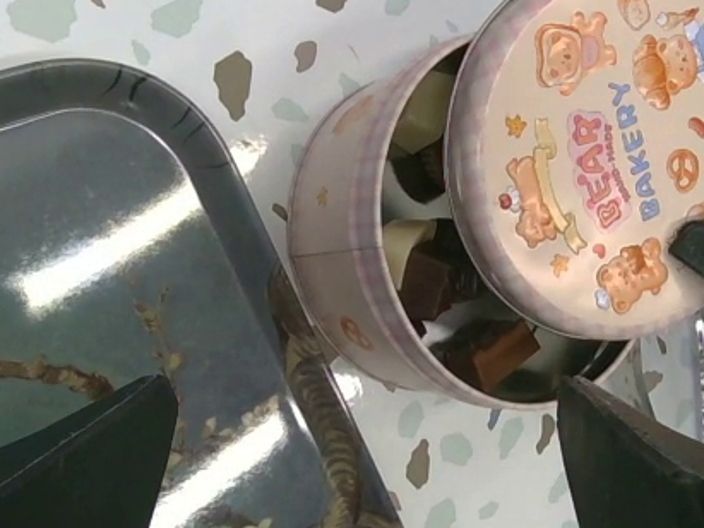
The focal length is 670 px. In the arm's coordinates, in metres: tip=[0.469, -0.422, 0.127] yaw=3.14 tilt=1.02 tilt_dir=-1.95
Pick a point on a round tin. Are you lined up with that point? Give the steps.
Round tin: pixel (350, 292)
Where the gripper would land, going straight down: (226, 366)
Error right in the image ≈ 0.029 m
Error up in the image ≈ 0.025 m
Image right, in the arm's axes = (cos(yaw), sin(yaw)) = (cos(3.14), sin(3.14)) = (-1.000, 0.002)
Image up, in the arm's axes = (-sin(yaw), cos(yaw)) = (-0.002, -1.000)
Move = error right * image right + error up * image up = 0.029 * (-1.000, 0.002) + 0.025 * (-0.002, -1.000) = (-0.029, -0.025) m
Goal = tip + move = (0.469, -0.422) + (-0.029, -0.025) = (0.440, -0.447) m
Distance to move = sqrt((-0.029)^2 + (-0.025)^2) = 0.038 m
Lined up (within 0.02 m)? 0.038 >= 0.02, so no
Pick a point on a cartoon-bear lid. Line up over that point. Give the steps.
Cartoon-bear lid: pixel (612, 146)
Where the gripper would land, going straight down: (226, 366)
Error right in the image ≈ 0.107 m
Error up in the image ≈ 0.075 m
Image right, in the arm's axes = (cos(yaw), sin(yaw)) = (cos(3.14), sin(3.14)) = (-1.000, 0.002)
Image up, in the arm's axes = (-sin(yaw), cos(yaw)) = (-0.002, -1.000)
Move = error right * image right + error up * image up = 0.107 * (-1.000, 0.002) + 0.075 * (-0.002, -1.000) = (-0.107, -0.075) m
Goal = tip + move = (0.469, -0.422) + (-0.107, -0.075) = (0.362, -0.497) m
Distance to move = sqrt((-0.107)^2 + (-0.075)^2) = 0.131 m
Lined up to begin with (within 0.02 m)? 0.131 >= 0.02, so no
